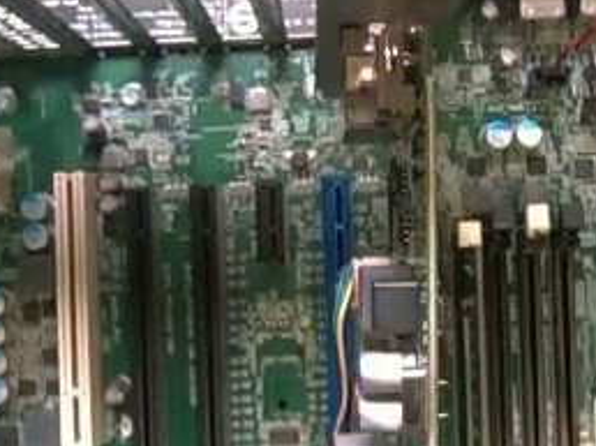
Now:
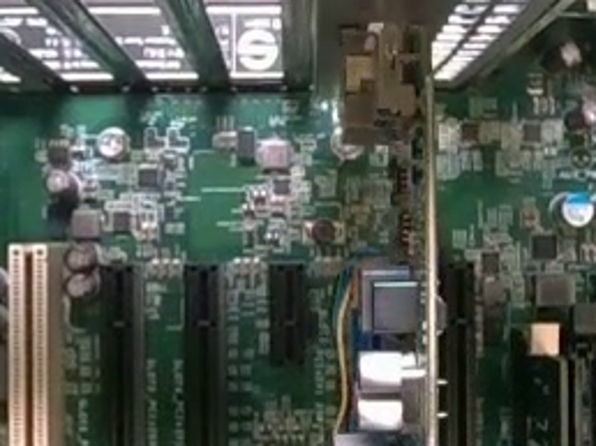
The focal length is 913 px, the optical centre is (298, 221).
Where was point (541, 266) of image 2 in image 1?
[474, 183]
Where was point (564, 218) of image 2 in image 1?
[489, 141]
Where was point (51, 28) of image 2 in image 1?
[83, 6]
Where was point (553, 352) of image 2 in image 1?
[476, 243]
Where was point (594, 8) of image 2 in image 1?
out of view
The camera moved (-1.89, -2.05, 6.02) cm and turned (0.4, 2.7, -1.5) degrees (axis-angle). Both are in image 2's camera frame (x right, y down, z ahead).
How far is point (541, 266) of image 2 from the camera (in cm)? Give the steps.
Same point in image 1: (474, 183)
Lens distortion: small
Corrected for the turn = (474, 183) rotated by (-0.4, -2.7, 1.5) degrees = (431, 194)
Disparity in x = 431 − 541 = -110 px
Pixels from centre = 431 − 298 = 133 px
Depth = (focal length × move right − pixels from centre × move ahead) / disparity = (913 × (-1.89) − 133 × 6.02) / (-110) = (-1725.57 − 800.66) / (-110) = -2526.23 / (-110) = 23.0 cm
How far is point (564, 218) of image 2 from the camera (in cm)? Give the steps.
Same point in image 1: (489, 141)
Lens distortion: small
Corrected for the turn = (489, 141) rotated by (-0.4, -2.7, 1.5) degrees = (446, 153)
Disparity in x = 446 − 564 = -118 px
Pixels from centre = 446 − 298 = 148 px
Depth = (focal length × move right − pixels from centre × move ahead) / disparity = (913 × (-1.89) − 148 × 6.02) / (-118) = (-1725.57 − 890.96) / (-118) = -2616.53 / (-118) = 22.2 cm
